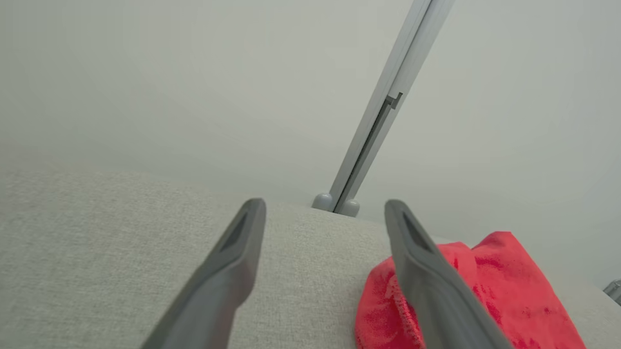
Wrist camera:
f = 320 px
pixel x=292, y=318 range from camera: 23.8 centimetres
pixel x=525, y=220 vs pixel x=310, y=232 depth delta: 45.0 centimetres
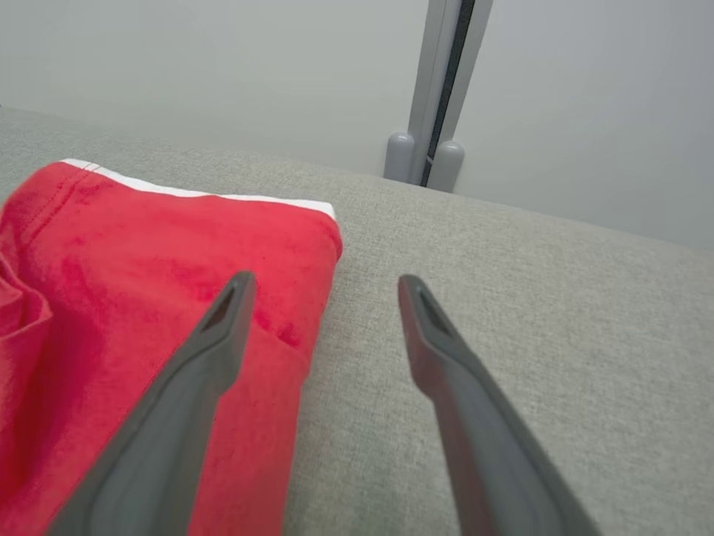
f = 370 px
pixel x=100, y=42 range from camera: 56.1 centimetres
pixel x=342, y=91 vs pixel x=351, y=502 depth delta: 36.7 centimetres
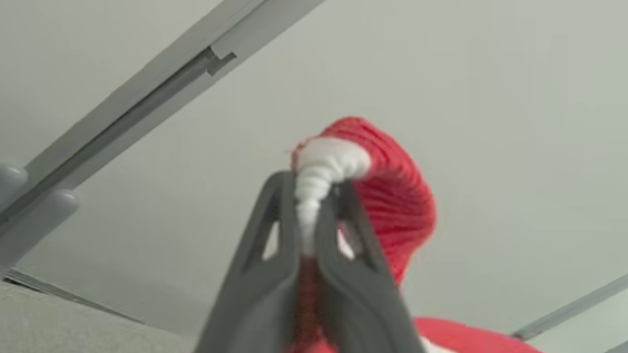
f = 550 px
pixel x=182, y=176 range from camera: 63.9 centimetres
